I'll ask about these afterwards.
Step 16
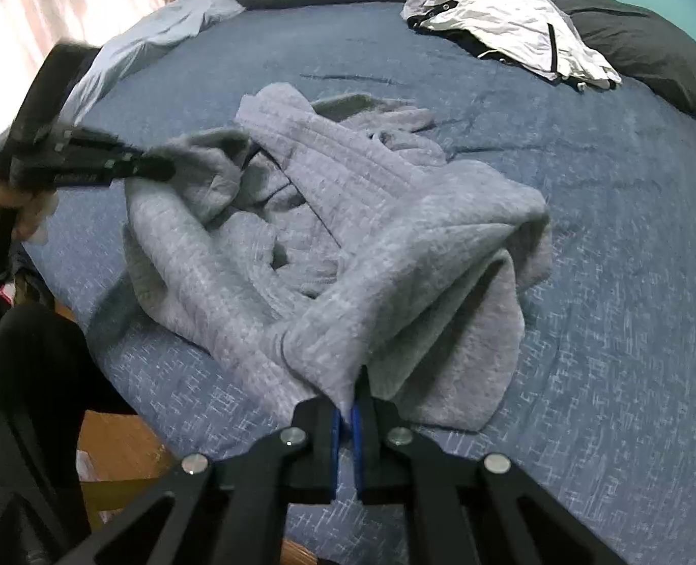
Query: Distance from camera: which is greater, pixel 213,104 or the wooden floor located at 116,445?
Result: The wooden floor located at 116,445
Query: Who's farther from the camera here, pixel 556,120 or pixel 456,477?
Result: Pixel 556,120
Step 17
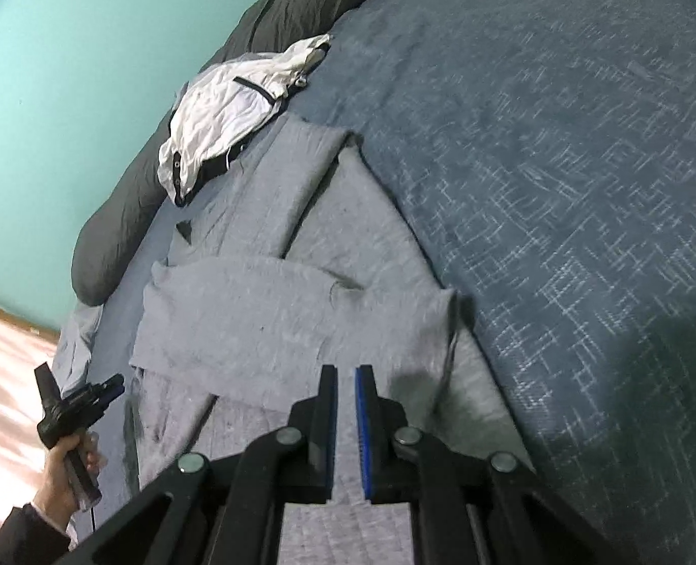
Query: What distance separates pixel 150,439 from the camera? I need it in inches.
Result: 11.4in
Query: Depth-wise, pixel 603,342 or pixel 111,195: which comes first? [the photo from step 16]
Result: Pixel 603,342
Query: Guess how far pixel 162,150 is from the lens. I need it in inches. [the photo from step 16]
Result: 8.0in
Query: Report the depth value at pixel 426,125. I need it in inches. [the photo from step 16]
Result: 13.9in
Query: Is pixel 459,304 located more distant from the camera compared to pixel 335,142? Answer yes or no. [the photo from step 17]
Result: No
